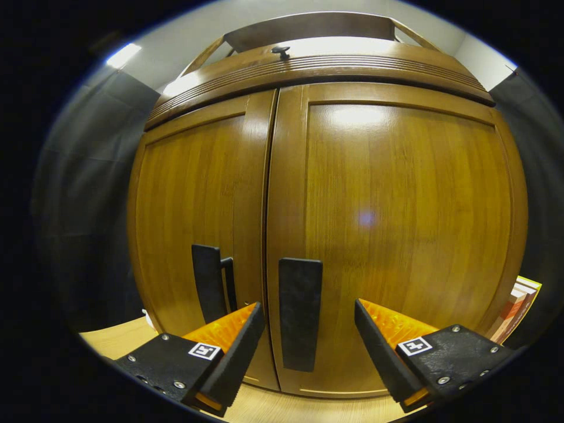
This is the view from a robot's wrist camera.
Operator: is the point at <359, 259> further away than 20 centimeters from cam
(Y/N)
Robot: N
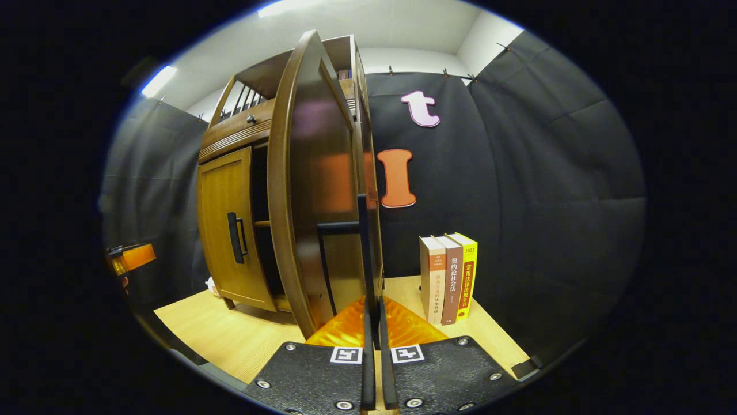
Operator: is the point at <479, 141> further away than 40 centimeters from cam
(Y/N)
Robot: Y
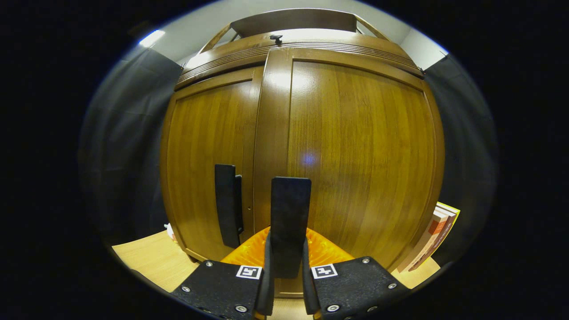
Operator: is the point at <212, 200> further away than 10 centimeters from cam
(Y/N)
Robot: Y
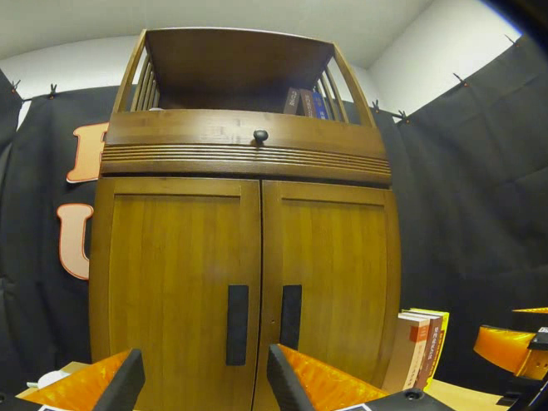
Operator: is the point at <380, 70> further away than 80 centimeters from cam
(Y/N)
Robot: Y
